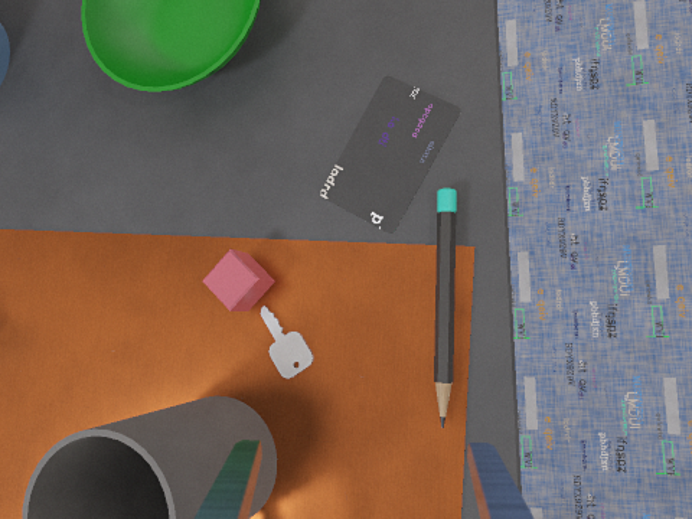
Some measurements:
the mug near x=130, y=483 range from camera: 0.316 m
the pencil near x=444, y=297 camera range: 0.305 m
distance from camera to the key near x=287, y=348: 0.335 m
nearest pick (the spot at pixel x=450, y=136, the bowl near x=165, y=39): the spot at pixel x=450, y=136
camera proximity the cube near x=238, y=281 vs the spot at pixel x=5, y=127: the cube near x=238, y=281
the card near x=389, y=153 observed depth: 0.333 m
less depth (the spot at pixel x=490, y=356 vs the spot at pixel x=35, y=512): the spot at pixel x=35, y=512
